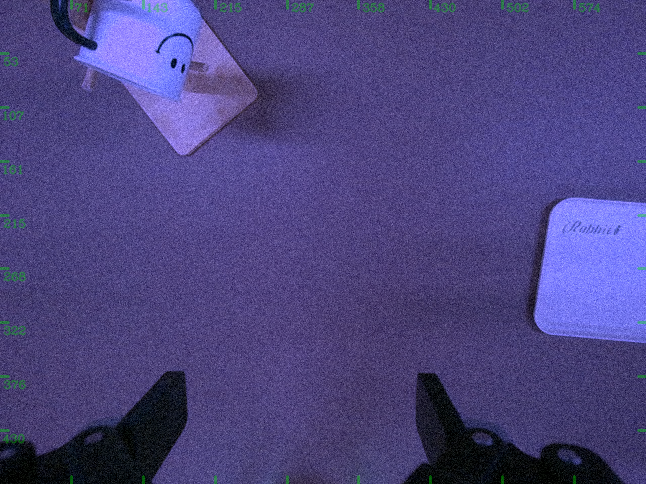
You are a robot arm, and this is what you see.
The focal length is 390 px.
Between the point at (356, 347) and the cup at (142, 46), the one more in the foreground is the cup at (142, 46).
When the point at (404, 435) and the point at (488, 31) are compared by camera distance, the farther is the point at (404, 435).
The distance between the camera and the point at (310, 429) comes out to 26.7 inches.
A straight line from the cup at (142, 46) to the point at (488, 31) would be 19.3 inches long.
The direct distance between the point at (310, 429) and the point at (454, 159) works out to 20.1 inches.
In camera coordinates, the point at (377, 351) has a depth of 25.7 inches.
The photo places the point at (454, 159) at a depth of 23.9 inches.
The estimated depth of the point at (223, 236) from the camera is 25.2 inches.
